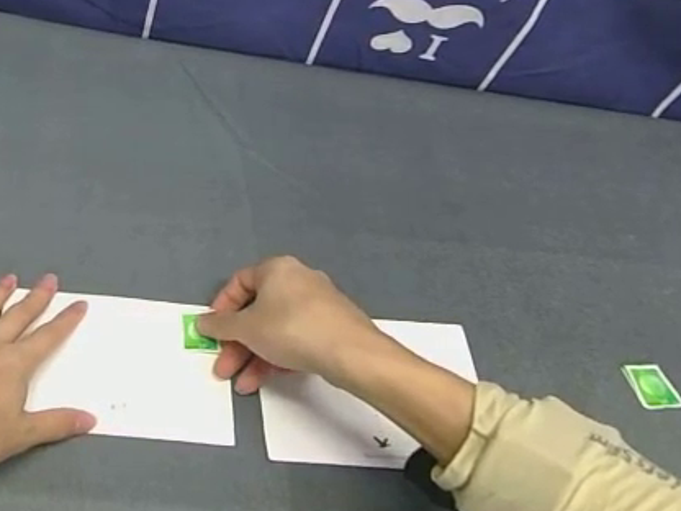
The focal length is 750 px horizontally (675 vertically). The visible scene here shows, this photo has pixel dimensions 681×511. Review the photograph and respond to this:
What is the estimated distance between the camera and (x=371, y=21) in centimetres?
65.3

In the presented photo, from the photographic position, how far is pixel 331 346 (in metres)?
0.395

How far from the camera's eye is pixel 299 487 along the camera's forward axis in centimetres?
46.3

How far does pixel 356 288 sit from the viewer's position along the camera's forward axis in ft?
1.813

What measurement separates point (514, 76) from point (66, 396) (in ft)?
1.640

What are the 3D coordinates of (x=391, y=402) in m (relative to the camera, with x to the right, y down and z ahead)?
(0.019, 0.072, 0.385)

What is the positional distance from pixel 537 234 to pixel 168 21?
1.107 feet

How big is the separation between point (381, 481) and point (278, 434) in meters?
0.062

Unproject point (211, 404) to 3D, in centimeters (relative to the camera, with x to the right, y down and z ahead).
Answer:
(-7.5, 9.7, 46.5)

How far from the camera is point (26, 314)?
0.428 meters

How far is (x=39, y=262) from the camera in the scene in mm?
466

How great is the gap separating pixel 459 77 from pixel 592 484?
0.452m

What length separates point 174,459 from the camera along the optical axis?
44.1 centimetres

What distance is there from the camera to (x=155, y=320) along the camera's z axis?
48.0cm

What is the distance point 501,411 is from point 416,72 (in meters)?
0.418

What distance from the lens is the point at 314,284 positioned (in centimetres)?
43.6

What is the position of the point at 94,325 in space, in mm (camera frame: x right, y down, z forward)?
(-146, 51, 457)
